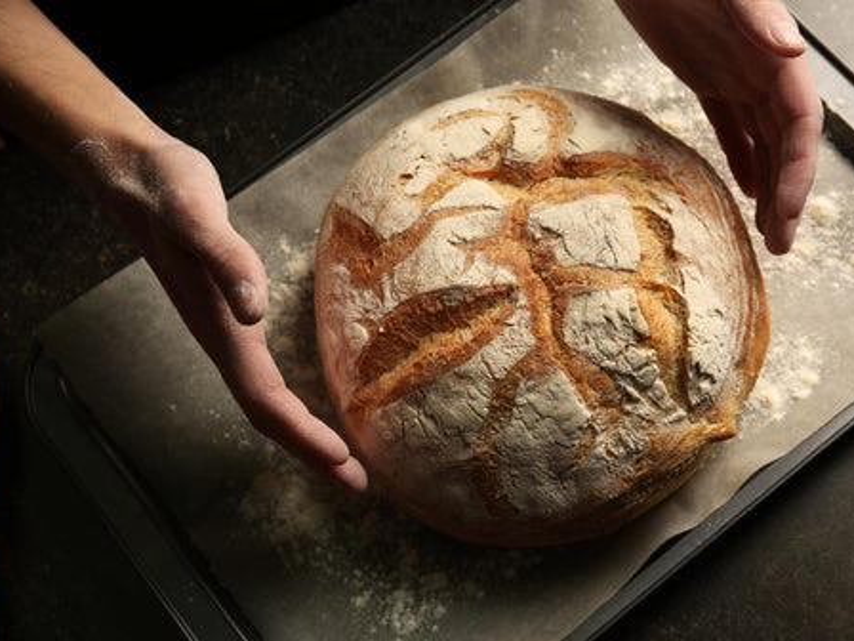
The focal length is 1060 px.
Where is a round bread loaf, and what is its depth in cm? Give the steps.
Pixel: (536, 315)
Endpoints: (502, 90), (567, 540)
Size in the image = sqrt((567 - 502)^2 + (540 - 90)^2) = 455 px
True size: about 23.5 cm
Distance from the camera = focal length * true size / size in the image = 1060 * 23.5 / 455 = 54.7 cm
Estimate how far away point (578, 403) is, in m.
0.53
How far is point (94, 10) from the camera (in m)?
0.70
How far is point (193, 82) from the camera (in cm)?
78.4
